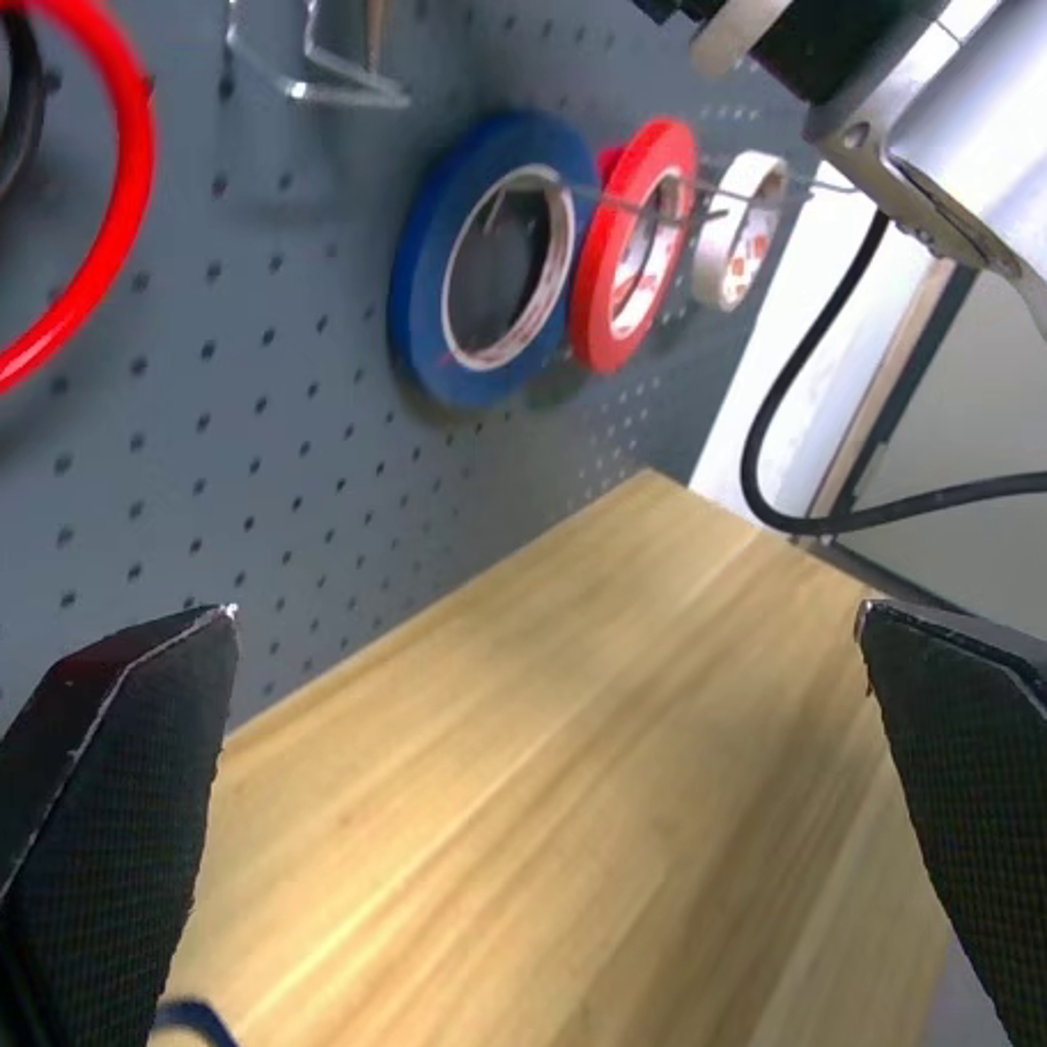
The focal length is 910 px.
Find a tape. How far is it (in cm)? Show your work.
Position in the image: (526, 150)
Endpoints: (457, 404), (518, 114)
Apparent size = √((518 - 457)² + (404 - 114)²) = 296 px
True size ≈ 10.9 cm
Distance from the camera = focal length × true size / apparent size = 910 × 10.9 / 296 = 33.5 cm
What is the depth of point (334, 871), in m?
0.345
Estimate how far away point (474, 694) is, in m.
0.440
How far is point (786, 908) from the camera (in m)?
0.383
